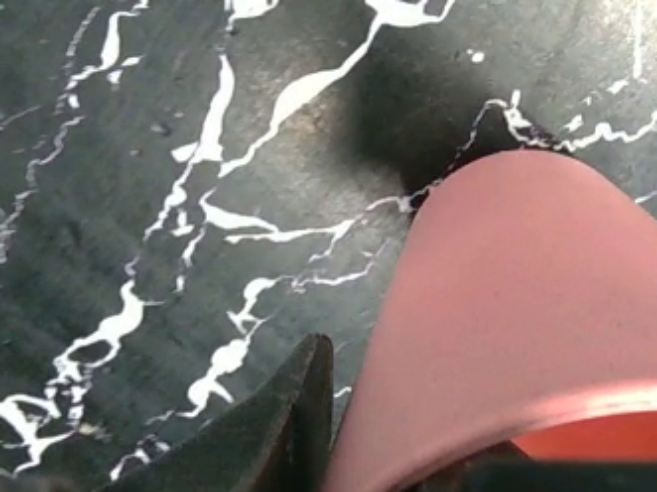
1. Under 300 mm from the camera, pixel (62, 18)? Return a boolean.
True
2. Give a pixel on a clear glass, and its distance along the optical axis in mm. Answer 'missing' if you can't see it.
missing
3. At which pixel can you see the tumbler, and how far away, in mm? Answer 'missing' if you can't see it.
(556, 292), 100 mm
